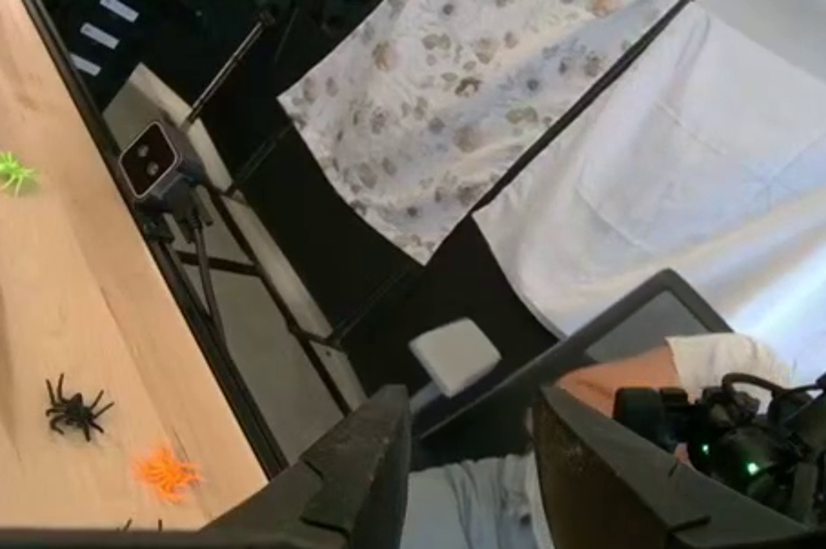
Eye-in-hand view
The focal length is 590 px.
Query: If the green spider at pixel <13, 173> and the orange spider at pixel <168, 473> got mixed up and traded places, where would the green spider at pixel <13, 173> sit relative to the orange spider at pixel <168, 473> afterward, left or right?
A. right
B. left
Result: A. right
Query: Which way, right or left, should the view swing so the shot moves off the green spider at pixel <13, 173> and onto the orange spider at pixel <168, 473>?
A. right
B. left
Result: A. right
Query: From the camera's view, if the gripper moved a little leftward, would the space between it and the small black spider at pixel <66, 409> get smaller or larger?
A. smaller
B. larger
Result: A. smaller
